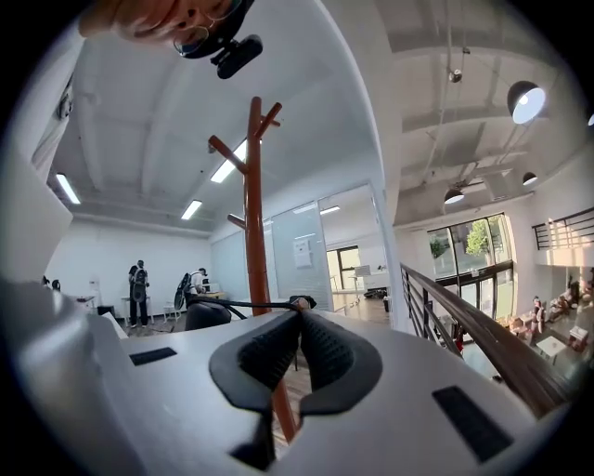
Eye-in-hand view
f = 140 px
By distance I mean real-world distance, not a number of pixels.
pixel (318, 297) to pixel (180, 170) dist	14.5 feet
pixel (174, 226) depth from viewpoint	13.4 feet
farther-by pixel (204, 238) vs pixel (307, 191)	7.6 feet
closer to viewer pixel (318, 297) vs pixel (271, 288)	pixel (318, 297)
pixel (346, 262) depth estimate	17.9 feet
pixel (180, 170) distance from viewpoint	9.1 feet
